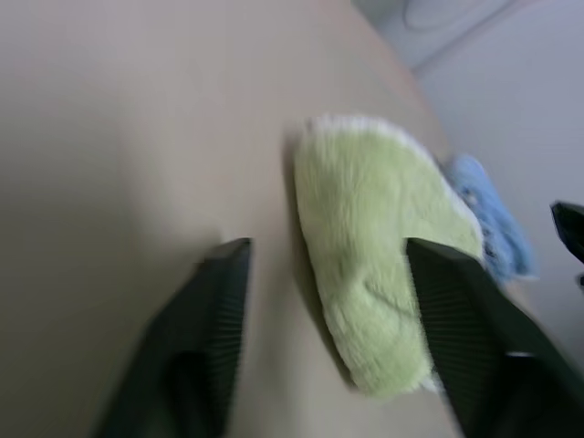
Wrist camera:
Give me the direct distance from the point at (367, 165) to the towel seen at (370, 256). about 3.8 centimeters
Tell me the distance from the viewpoint to the point at (400, 203). about 14.8 centimeters
30 centimeters: is the point at (365, 200) farther than that from the camera? (yes/no) no
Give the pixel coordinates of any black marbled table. not in the image
